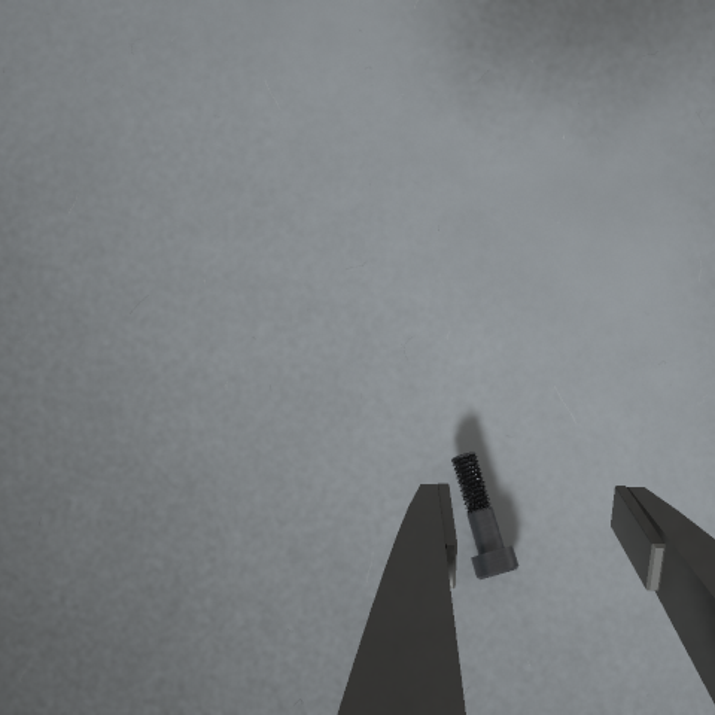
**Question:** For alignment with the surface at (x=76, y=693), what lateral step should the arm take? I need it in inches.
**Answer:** left 5.1

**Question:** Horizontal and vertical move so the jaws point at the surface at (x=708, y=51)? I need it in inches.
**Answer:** right 5.1, up 4.5

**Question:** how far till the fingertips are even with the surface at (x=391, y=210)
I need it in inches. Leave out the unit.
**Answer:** 7.1

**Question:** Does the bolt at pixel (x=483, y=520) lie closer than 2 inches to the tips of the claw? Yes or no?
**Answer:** No

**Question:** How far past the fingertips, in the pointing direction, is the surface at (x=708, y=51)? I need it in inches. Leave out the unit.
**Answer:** 9.9

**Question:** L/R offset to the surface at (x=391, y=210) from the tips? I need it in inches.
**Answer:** left 1.2

